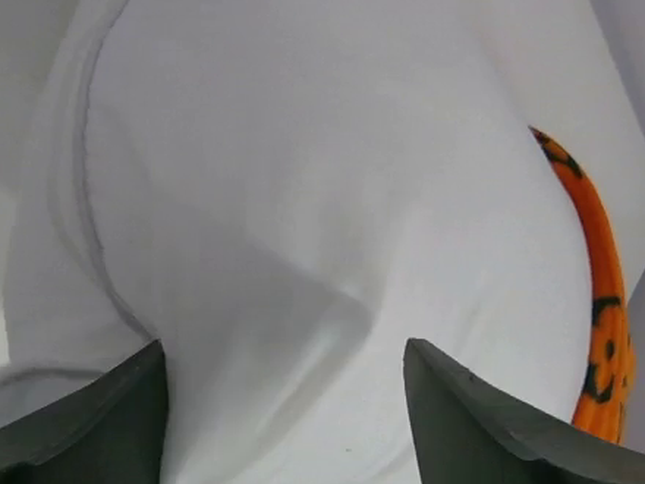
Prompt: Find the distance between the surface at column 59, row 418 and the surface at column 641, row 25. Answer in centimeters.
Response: approx. 76.6 centimeters

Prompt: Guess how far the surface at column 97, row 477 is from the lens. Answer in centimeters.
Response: approx. 8.8 centimeters

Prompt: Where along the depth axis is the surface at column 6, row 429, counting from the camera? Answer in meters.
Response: approx. 0.085 meters

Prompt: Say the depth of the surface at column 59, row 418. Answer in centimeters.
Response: approx. 8.9 centimeters

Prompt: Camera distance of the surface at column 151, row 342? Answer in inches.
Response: approx. 5.4 inches

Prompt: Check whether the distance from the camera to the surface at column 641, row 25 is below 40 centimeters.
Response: no

